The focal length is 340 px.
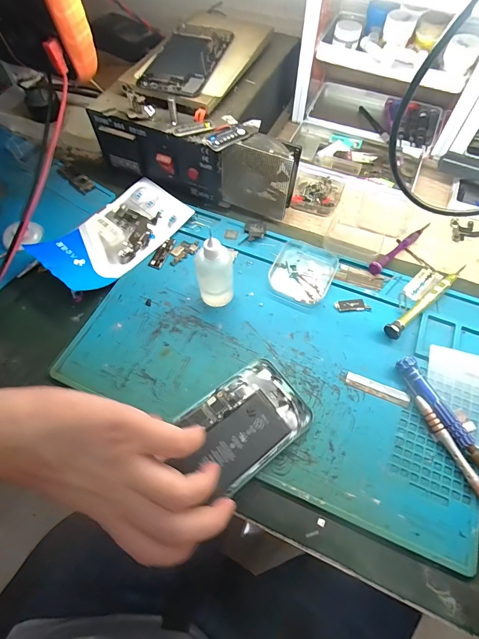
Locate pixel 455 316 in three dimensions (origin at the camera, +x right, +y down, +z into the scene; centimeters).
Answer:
(21.7, -0.3, 33.8)

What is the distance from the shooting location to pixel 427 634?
75.1 cm

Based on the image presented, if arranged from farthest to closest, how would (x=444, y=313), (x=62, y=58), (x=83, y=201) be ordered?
(x=83, y=201) > (x=444, y=313) > (x=62, y=58)

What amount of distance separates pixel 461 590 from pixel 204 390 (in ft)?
0.768

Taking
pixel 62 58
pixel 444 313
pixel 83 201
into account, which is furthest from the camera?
pixel 83 201

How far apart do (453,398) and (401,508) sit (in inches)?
4.28

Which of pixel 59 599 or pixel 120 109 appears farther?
pixel 59 599

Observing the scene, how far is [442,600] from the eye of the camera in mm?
232

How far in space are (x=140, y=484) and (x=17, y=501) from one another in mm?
1098

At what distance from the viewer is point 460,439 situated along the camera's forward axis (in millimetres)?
275

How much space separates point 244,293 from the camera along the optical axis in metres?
0.351

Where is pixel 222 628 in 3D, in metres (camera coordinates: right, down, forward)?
(-0.020, 0.355, 0.387)

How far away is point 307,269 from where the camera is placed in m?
0.363

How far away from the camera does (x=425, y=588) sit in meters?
0.237

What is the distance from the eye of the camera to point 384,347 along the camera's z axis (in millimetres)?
326

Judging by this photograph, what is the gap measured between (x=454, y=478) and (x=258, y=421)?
163mm

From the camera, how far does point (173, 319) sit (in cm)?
34.1

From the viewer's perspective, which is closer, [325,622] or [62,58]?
[62,58]

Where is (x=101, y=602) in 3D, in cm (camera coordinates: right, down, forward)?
(-16.2, 33.2, 39.4)

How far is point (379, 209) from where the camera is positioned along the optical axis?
420 millimetres

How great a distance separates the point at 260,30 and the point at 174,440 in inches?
19.08

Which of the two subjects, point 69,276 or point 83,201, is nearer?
point 69,276

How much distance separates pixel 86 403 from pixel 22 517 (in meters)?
1.124
